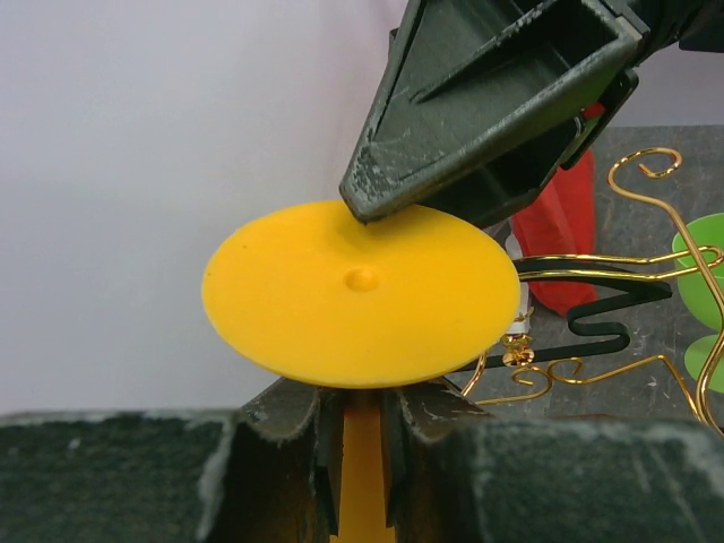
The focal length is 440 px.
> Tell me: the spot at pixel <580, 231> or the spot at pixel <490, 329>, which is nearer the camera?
The spot at pixel <490, 329>
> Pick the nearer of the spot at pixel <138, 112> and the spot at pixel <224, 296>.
The spot at pixel <224, 296>
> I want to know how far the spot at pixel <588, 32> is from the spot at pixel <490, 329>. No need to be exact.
8 centimeters
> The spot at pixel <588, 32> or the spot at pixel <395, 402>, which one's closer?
The spot at pixel <395, 402>
